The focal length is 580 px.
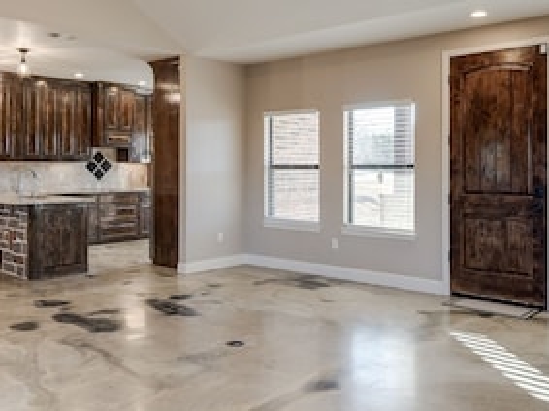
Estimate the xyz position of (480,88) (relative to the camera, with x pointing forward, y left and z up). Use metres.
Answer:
(5.64, -1.95, 1.13)

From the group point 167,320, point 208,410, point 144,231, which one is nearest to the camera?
point 208,410

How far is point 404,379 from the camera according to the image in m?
3.62

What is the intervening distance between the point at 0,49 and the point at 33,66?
4.20 feet

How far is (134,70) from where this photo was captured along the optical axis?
8224 mm

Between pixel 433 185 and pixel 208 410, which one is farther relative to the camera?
pixel 433 185

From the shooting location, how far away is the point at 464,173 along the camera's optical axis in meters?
5.79

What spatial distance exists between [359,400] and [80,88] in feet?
24.6

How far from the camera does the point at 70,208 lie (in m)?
6.57

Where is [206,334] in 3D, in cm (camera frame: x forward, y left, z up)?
(442, 53, -98)

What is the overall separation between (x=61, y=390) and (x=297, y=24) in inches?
157

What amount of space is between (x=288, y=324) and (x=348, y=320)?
535mm

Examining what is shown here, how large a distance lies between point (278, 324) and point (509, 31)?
3424 mm

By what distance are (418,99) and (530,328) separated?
97.6 inches

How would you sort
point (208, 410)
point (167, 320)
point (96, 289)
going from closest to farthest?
point (208, 410) < point (167, 320) < point (96, 289)

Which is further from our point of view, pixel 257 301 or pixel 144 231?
pixel 144 231

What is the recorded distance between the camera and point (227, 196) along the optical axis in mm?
7382

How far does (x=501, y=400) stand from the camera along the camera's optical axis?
11.0 feet

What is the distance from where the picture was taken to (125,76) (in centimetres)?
886

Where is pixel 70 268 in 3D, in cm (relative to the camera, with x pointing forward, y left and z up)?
(657, 238, -73)

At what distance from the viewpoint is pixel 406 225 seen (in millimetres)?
6240

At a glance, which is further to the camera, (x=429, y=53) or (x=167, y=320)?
(x=429, y=53)

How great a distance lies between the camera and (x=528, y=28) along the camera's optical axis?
5.35 metres
